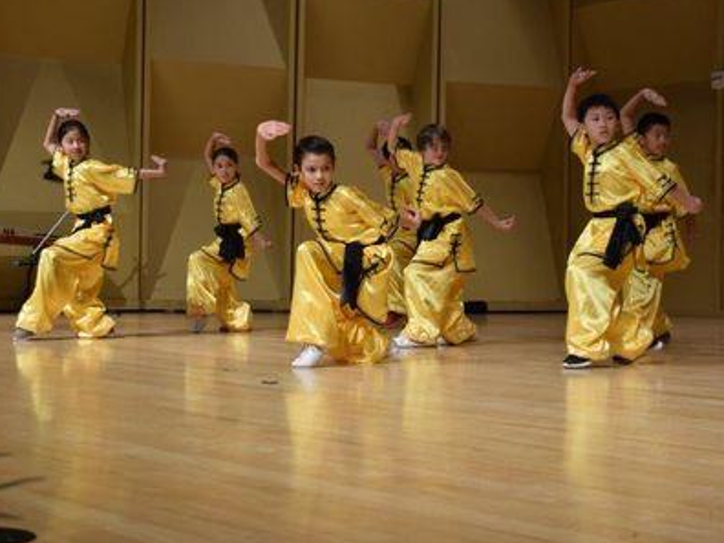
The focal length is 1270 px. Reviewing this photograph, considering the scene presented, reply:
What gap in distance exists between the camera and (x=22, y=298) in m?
9.94

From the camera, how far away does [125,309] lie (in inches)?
401

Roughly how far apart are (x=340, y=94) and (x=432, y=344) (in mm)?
4668

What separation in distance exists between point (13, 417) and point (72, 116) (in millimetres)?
4146

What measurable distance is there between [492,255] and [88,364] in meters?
6.66

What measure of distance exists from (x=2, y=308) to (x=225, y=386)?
19.0ft

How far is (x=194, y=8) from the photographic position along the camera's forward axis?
10.4 meters

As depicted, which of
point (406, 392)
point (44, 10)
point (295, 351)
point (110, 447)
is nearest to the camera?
point (110, 447)

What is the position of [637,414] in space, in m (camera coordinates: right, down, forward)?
(0.85, 0.44, 3.95)

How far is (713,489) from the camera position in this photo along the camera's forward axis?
2.61m

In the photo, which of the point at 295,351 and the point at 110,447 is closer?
the point at 110,447

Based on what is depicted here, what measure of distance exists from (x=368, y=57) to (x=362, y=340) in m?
5.83

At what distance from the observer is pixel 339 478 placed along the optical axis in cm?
267

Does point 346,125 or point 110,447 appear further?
point 346,125

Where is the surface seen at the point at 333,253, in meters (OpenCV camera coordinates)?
(-0.13, -0.08, 5.59)

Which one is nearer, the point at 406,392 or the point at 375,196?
the point at 406,392

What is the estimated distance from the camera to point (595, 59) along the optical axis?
11692 millimetres

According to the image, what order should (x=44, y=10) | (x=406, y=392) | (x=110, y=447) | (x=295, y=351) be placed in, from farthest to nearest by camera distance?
(x=44, y=10)
(x=295, y=351)
(x=406, y=392)
(x=110, y=447)

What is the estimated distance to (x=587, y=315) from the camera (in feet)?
18.6

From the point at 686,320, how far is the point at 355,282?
526 cm

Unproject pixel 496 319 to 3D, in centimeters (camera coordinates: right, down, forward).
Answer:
(107, 38, 1020)

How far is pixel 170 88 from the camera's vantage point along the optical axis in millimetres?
10420

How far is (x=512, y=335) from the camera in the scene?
8070 mm
